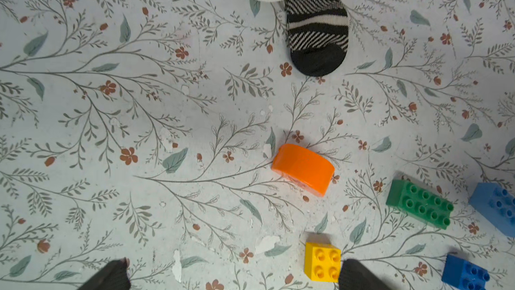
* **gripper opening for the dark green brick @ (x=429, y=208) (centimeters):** 3.2
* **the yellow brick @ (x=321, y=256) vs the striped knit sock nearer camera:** yellow brick
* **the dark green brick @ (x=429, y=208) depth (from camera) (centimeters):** 25.7
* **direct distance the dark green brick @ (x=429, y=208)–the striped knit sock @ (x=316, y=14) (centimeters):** 25.2
